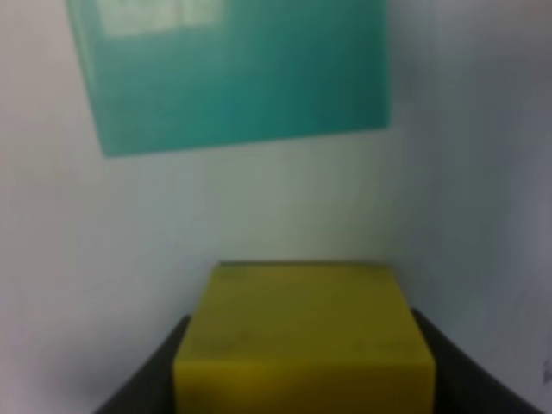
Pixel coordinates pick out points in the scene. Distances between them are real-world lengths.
Point (x=442, y=21) and point (x=230, y=252) are 75 millimetres apart.
Point (x=230, y=252) is at a depth of 137 millimetres.
Between point (x=97, y=228) and point (x=49, y=118), the distance is 29 millimetres.
The range from the camera to point (x=97, y=228) is 134 millimetres.
The distance from point (x=392, y=261) to point (x=333, y=85) is 49 millimetres.
From the viewpoint of this photo, point (x=392, y=261) is 138 millimetres away.
The distance between the lens and point (x=207, y=123) is 122 millimetres.
